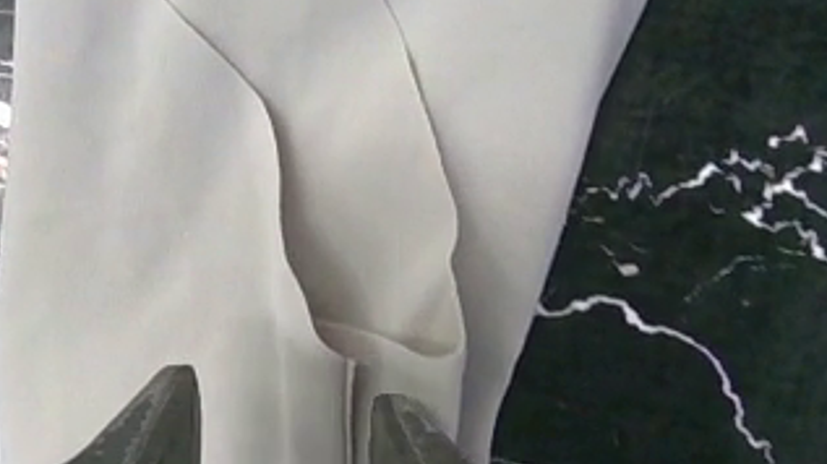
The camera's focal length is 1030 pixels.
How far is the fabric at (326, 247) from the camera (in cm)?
17.6
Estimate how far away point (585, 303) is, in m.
0.17
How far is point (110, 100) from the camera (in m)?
0.17
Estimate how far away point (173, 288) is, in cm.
17.6
